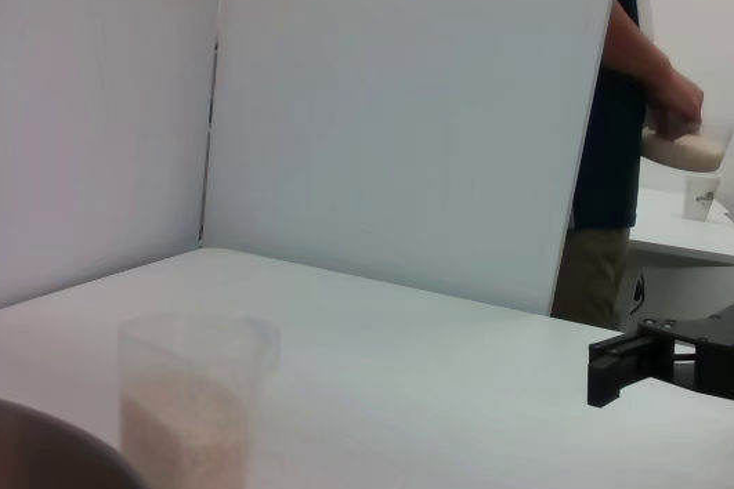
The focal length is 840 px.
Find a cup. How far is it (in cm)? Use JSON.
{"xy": [194, 409], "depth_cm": 36.5}
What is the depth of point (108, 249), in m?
0.746
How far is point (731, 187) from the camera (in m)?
2.126
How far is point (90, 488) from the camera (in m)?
0.331
